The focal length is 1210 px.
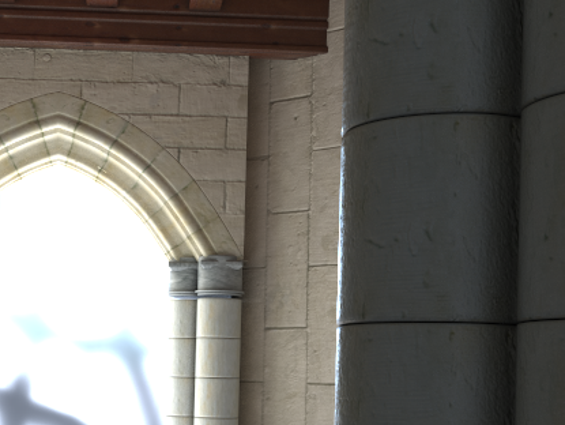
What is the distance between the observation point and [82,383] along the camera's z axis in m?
8.65

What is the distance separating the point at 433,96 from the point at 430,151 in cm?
6

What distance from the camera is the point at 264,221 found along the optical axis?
726cm

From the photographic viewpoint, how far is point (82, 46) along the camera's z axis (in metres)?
7.03

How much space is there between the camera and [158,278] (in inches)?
348

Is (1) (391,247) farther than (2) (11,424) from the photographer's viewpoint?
No

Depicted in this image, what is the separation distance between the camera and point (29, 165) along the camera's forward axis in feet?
23.4

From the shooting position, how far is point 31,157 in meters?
7.14

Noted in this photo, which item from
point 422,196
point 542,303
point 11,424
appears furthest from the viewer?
point 11,424

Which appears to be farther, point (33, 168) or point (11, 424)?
point (11, 424)

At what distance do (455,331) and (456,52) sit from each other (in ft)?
1.01

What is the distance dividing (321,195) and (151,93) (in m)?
1.16

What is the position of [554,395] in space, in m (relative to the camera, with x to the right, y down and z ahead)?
(0.28, 0.19, 1.24)

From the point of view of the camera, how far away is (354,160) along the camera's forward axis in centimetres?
144

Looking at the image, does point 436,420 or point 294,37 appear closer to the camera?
point 436,420

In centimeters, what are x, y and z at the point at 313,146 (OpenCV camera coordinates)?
(18, -37, 712)

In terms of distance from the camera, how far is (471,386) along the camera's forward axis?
52.5 inches

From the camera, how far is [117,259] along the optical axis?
8.82m

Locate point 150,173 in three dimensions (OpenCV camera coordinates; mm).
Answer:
(-768, -225, 7049)

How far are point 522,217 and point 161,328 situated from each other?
7.58 meters

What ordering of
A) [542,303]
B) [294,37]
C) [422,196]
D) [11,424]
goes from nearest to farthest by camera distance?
[542,303] < [422,196] < [294,37] < [11,424]

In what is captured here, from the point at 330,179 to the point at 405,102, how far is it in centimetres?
562

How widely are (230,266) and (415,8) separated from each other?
18.5 ft
